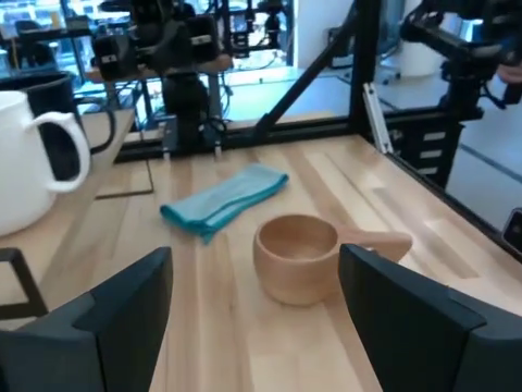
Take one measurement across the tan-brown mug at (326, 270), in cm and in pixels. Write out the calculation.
Real span ≈ 8.1 cm
Edges: (321, 300), (336, 224)
Apparent span = sqrt((336 - 321)^2 + (300 - 224)^2) = 77 px
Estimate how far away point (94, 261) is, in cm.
46.9
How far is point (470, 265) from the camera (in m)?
0.401
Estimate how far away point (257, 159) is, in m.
0.708
